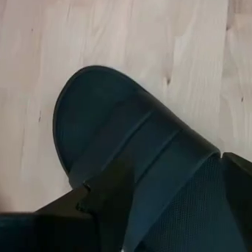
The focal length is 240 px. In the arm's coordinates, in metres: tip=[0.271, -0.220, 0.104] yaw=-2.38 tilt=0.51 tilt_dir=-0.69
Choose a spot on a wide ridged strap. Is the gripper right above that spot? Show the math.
Wide ridged strap: pixel (133, 146)
Going straight down, the gripper lands at: (170, 162)
Offset right in the image ≈ -0.028 m
Offset up in the image ≈ 0.011 m
Image right, in the arm's axes = (cos(yaw), sin(yaw)) = (cos(-2.38), sin(-2.38)) = (-0.724, -0.690)
Image up, in the arm's axes = (-sin(yaw), cos(yaw)) = (0.690, -0.724)
Move = offset right × image right + offset up × image up = -0.028 × (-0.724, -0.690) + 0.011 × (0.690, -0.724) = (0.028, 0.011) m
Target = tip + move = (0.271, -0.220) + (0.028, 0.011) = (0.299, -0.209) m
Length of the move = √(0.028² + 0.011²) = 0.030 m
Lined up (within 0.02 m)? 0.030 ≥ 0.02, so no
